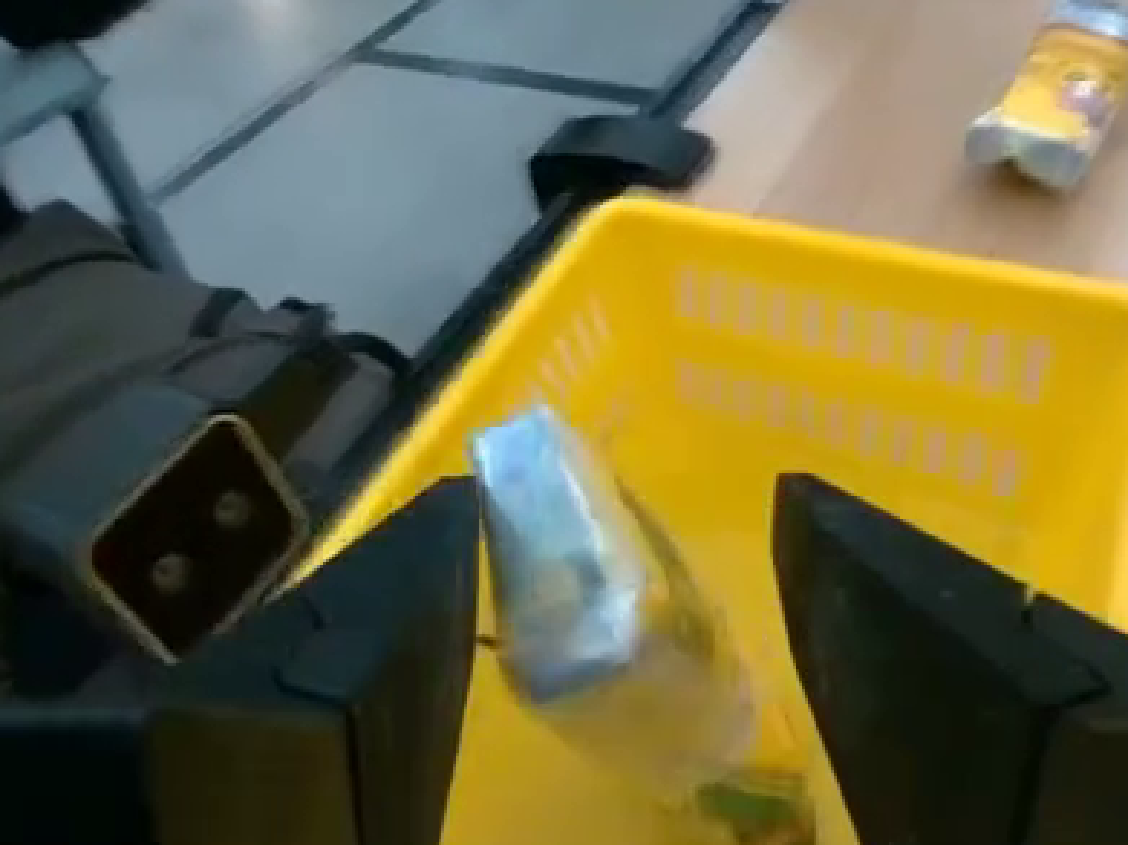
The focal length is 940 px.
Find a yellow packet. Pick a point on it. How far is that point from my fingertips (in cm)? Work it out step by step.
Where the fingertips would meet: pixel (630, 510), depth ≈ 10.9 cm
Yellow packet: pixel (1040, 131), depth ≈ 26.1 cm
Forward = object depth − fingertip depth = 26.1 − 10.9 = 15.2 cm
Right of the fingertips ≈ 13.0 cm
Down from the fingertips ≈ -8.0 cm
Distance = √(forward² + right² + down²) = √(15.2² + 13.0² + (-8.0)²) = 21.5 cm
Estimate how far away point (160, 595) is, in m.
0.183
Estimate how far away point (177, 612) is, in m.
0.187
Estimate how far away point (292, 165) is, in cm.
170.6
